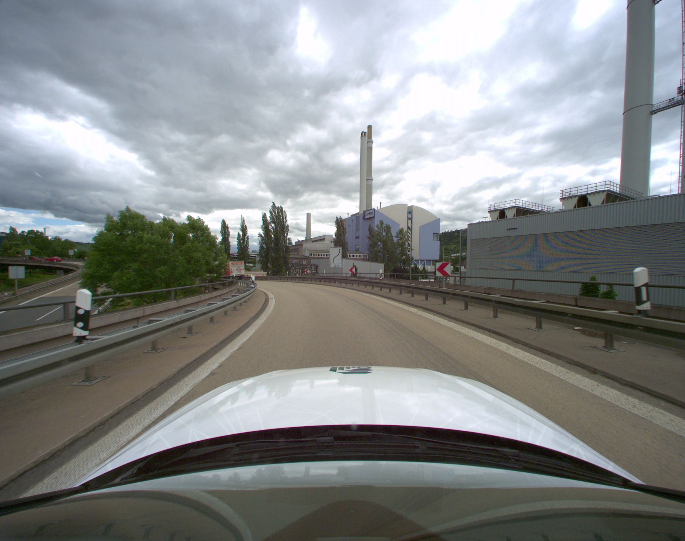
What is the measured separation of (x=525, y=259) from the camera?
3647 centimetres

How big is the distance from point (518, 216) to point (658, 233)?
609 inches

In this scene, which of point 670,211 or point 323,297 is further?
point 670,211

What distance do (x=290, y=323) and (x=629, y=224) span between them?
3780 centimetres

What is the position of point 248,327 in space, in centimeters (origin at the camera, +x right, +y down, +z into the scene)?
(-284, 165, 736)

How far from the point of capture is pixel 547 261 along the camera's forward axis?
112ft

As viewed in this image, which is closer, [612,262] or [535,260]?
[612,262]

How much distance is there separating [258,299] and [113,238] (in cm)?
951

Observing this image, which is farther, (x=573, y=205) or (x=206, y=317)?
(x=573, y=205)

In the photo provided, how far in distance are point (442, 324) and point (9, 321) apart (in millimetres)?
37394

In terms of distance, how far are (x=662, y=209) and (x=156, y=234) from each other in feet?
144

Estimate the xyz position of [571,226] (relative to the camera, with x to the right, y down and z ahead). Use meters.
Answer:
(27.75, -5.15, 31.74)

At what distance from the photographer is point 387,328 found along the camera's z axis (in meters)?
6.49

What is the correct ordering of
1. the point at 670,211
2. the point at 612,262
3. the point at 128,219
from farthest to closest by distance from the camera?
the point at 612,262 > the point at 670,211 > the point at 128,219

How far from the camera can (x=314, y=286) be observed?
23.9 meters

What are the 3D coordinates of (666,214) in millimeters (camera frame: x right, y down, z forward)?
(31211, -5238, 25052)

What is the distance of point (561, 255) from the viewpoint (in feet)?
107

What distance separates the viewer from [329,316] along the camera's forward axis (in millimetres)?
8619

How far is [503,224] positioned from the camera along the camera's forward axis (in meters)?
39.2

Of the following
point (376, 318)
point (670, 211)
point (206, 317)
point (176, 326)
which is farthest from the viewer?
point (670, 211)

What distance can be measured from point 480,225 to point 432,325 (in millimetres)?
42158

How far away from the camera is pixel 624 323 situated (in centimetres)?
362

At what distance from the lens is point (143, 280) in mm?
15057
